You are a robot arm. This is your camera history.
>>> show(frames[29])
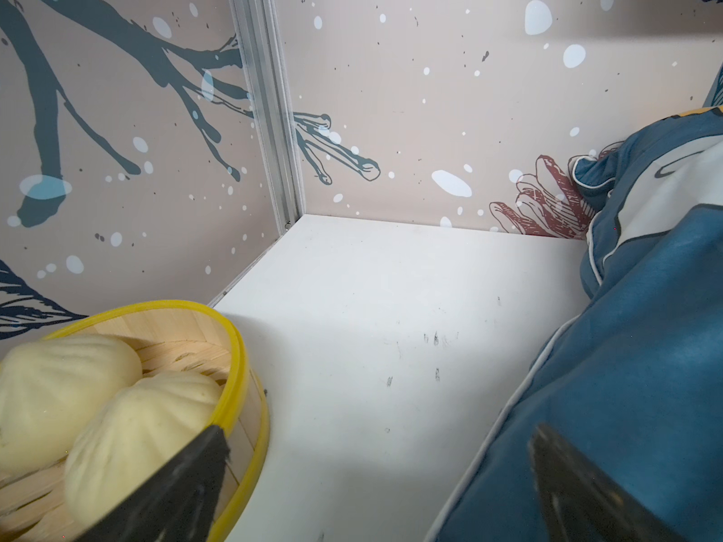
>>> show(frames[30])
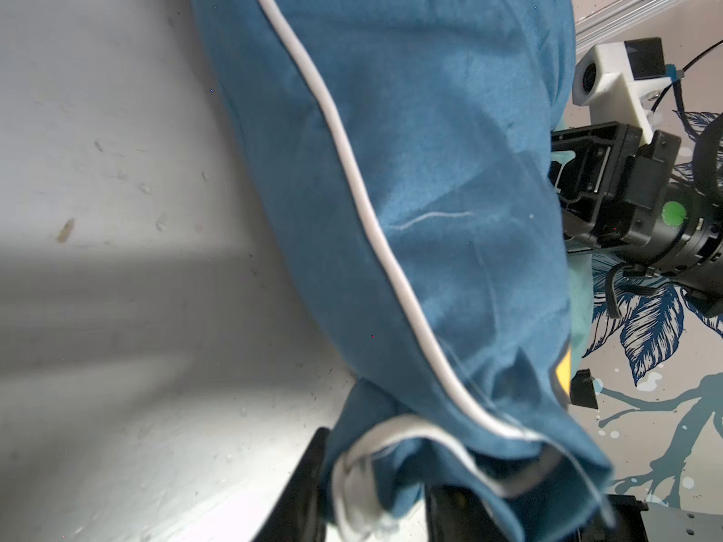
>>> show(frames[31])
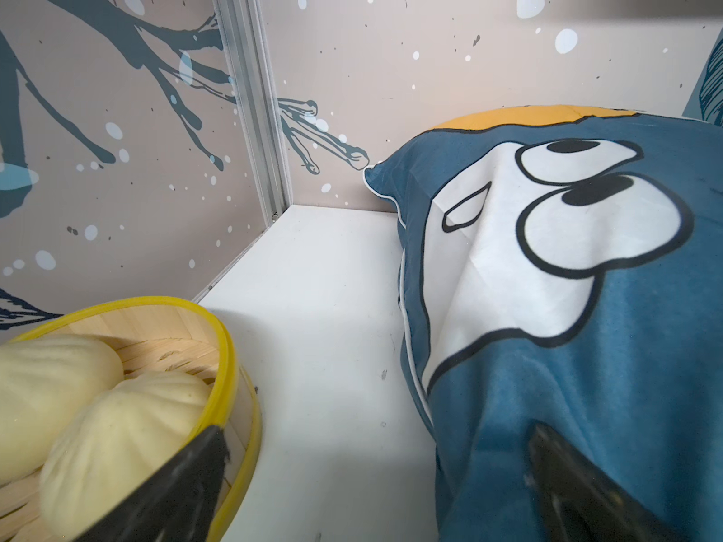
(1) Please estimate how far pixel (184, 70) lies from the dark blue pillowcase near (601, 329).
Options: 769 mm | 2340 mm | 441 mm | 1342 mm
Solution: 441 mm
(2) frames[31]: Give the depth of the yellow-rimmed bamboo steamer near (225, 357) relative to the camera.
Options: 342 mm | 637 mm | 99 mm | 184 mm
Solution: 184 mm
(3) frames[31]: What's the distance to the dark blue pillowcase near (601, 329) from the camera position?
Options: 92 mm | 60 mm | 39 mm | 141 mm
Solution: 92 mm
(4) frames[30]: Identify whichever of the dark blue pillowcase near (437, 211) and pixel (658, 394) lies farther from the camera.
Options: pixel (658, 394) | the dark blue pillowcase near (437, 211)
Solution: pixel (658, 394)
